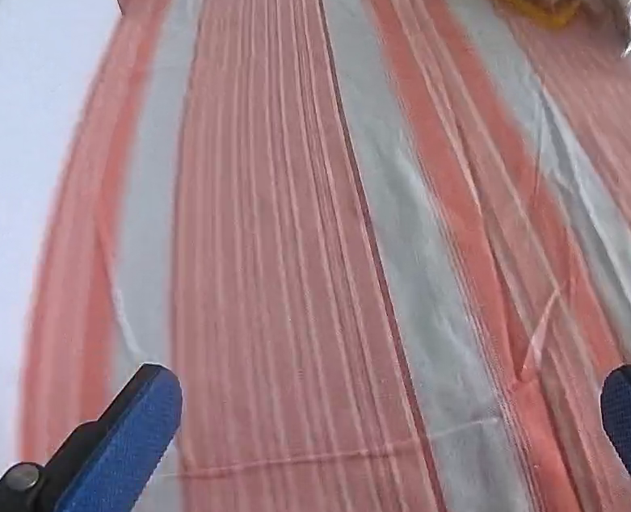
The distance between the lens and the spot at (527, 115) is 23 centimeters.
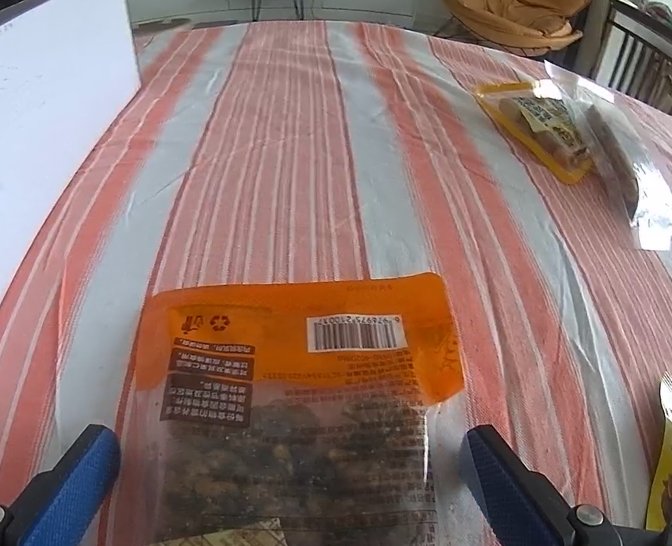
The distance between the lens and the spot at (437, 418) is 12 centimeters.
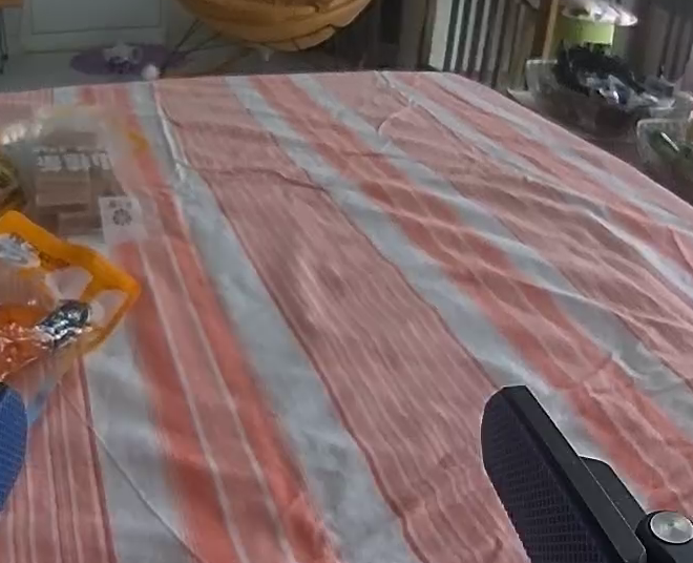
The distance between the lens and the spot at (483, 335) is 35 centimeters.
